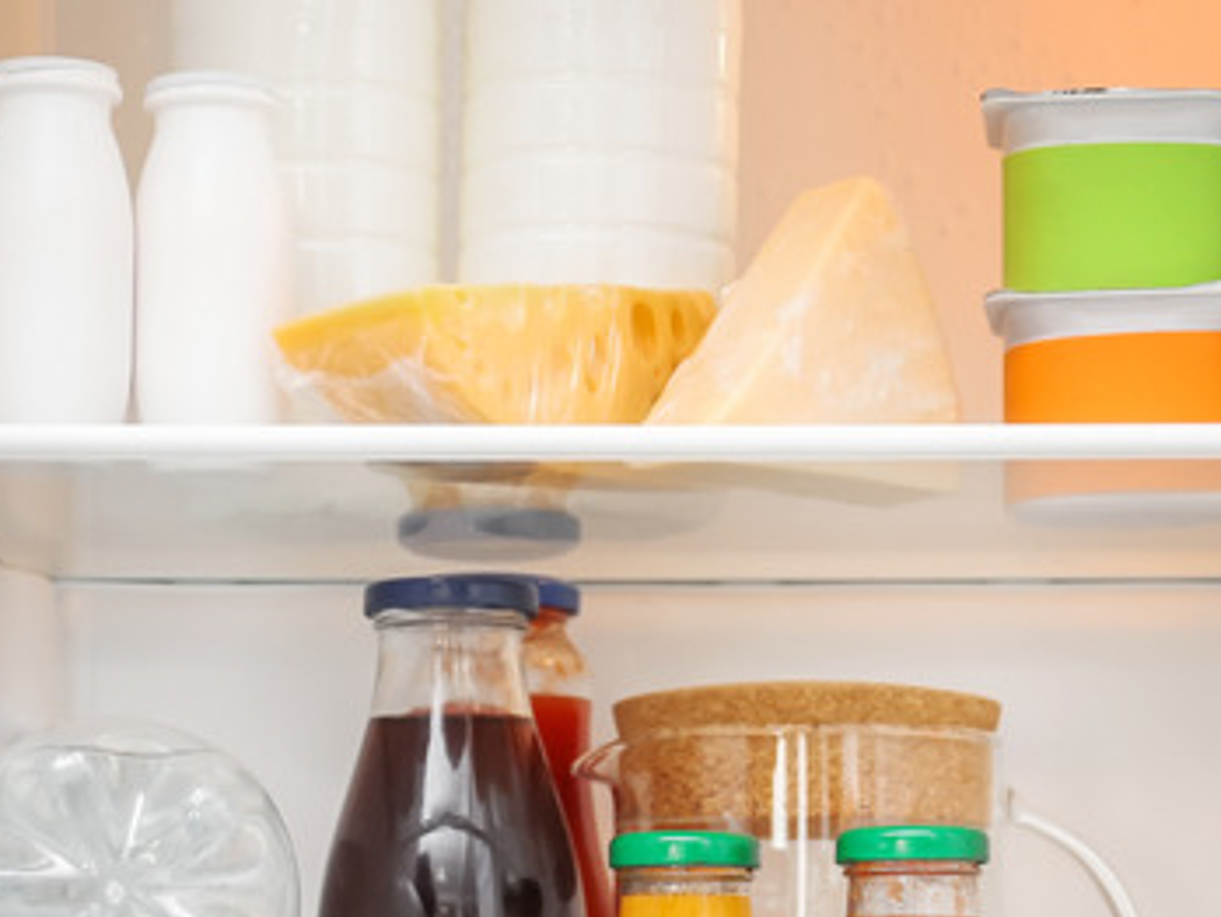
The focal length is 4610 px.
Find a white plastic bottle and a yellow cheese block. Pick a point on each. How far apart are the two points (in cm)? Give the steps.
White plastic bottle: at (50, 250), depth ~ 131.7 cm
Yellow cheese block: at (498, 351), depth ~ 132.0 cm
Difference in the image plane ~ 13.1 cm
Depth difference = 132.0 - 131.7 = 0.3 cm
Straight-line distance = sqrt(difference in the image plane**2 + depth difference**2) = sqrt(13.1**2 + 0.3**2) = 13.1 cm
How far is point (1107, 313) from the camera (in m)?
1.343
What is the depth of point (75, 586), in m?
1.528
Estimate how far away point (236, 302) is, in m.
1.325
